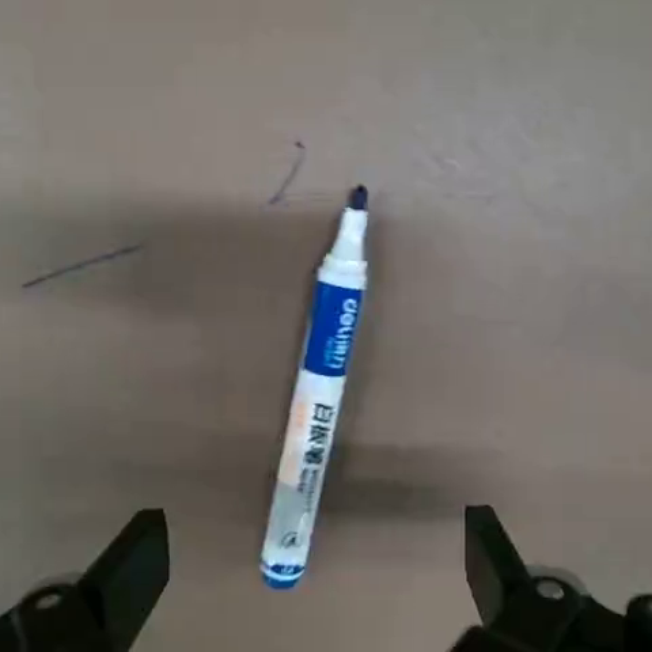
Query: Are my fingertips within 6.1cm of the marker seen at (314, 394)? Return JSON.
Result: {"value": true}
